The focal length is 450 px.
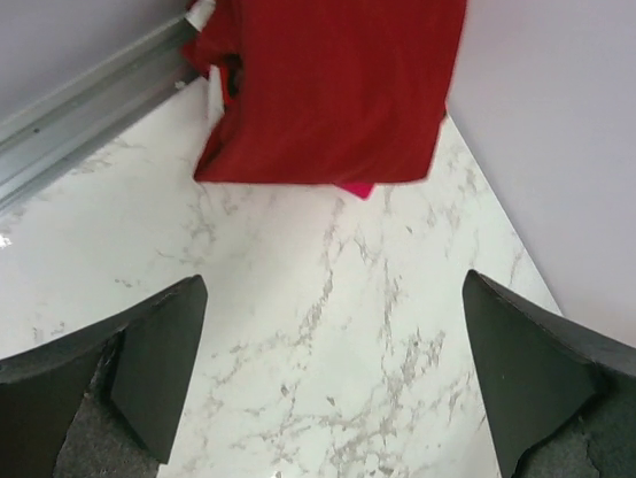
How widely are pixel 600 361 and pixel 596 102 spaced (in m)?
0.517

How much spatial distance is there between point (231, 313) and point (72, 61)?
25.0 centimetres

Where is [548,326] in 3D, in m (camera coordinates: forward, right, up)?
(0.094, 0.049, -0.019)

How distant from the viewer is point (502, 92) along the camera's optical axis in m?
0.553

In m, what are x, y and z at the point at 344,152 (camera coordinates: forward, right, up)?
(0.339, 0.021, 0.065)

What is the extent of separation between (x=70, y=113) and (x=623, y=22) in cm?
51.3

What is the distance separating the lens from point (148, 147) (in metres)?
0.406

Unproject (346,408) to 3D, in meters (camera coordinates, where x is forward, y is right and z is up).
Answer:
(0.514, 0.032, -0.193)

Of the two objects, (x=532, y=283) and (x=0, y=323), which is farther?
(x=532, y=283)

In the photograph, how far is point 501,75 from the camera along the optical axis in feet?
1.764

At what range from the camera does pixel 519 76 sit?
0.523 m

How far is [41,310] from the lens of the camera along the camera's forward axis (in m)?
0.360

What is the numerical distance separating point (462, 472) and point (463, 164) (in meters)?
0.430

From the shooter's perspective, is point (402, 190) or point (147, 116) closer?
point (147, 116)

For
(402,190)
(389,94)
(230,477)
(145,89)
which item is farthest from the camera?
(402,190)

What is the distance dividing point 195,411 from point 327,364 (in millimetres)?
149

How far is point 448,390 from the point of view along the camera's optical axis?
0.605 meters

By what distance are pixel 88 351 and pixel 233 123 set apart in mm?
220

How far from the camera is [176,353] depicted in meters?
0.125

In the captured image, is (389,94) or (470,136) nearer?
(389,94)

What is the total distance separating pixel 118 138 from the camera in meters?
0.394

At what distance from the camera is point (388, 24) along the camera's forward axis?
310 millimetres

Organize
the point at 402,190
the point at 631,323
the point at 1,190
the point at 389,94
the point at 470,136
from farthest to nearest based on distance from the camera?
the point at 631,323
the point at 470,136
the point at 402,190
the point at 1,190
the point at 389,94
